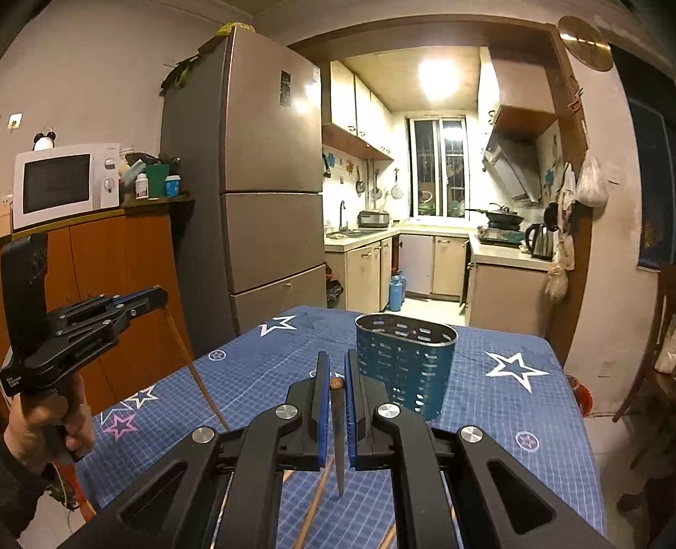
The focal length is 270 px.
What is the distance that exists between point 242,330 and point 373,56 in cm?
221.9

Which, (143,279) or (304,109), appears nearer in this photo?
(143,279)

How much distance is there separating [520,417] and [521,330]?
1285 mm

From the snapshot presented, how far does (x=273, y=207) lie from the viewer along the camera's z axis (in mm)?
999

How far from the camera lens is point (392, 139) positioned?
3061 millimetres

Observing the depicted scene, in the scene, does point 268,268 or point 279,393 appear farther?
point 268,268

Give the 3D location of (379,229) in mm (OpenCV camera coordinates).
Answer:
(449, -496, 2934)

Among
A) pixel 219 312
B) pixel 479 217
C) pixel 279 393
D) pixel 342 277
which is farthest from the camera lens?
pixel 479 217

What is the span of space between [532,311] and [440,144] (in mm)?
2574

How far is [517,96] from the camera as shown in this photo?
1.030 meters

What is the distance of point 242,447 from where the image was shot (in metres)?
0.061

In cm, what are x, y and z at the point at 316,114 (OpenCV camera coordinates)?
(-10.1, -76.8, 114.0)

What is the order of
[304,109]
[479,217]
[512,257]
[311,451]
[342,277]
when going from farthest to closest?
[479,217] → [342,277] → [512,257] → [304,109] → [311,451]

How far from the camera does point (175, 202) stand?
0.845 metres

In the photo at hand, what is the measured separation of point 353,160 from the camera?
3013 mm

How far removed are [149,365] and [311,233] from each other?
89.4 centimetres

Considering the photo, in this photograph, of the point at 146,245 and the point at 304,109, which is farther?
the point at 304,109

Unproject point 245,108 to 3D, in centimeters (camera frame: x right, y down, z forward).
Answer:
(-32.2, -59.2, 79.3)

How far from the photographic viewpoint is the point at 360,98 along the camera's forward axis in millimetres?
2136

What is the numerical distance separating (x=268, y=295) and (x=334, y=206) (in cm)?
185.2

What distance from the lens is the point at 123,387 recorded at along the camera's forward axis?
0.695 metres

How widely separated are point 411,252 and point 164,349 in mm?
2620

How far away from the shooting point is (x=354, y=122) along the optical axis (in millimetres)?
2052
